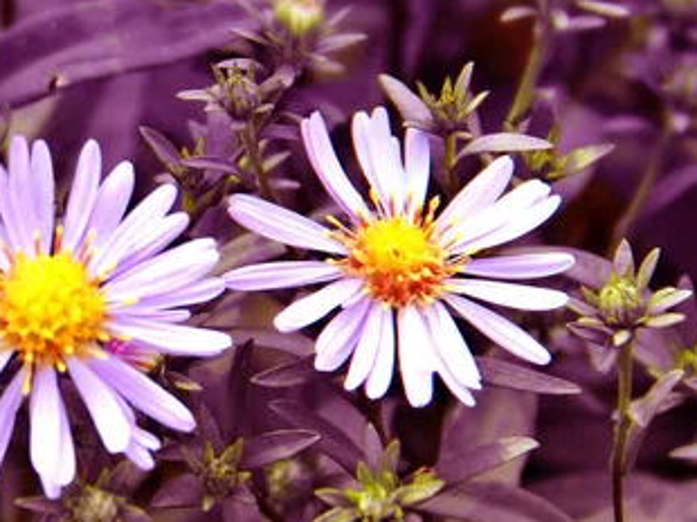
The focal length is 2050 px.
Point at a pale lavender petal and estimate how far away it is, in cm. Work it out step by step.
Pixel: (509, 293)
Endpoints: (448, 284), (567, 302)
Apparent size = √((567 − 448)² + (302 − 284)²) = 120 px
Actual size ≈ 1.1 cm
Distance = focal length × actual size ÷ apparent size = 2050 × 1.1 ÷ 120 = 18.8 cm
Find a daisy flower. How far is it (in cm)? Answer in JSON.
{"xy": [46, 309], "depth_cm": 18.0}
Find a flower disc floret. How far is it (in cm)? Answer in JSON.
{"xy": [48, 309], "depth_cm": 18.0}
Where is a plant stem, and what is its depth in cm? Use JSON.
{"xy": [621, 462], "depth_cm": 17.8}
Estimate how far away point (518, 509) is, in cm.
18.5
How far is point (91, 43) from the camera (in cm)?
20.2
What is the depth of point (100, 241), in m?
0.184
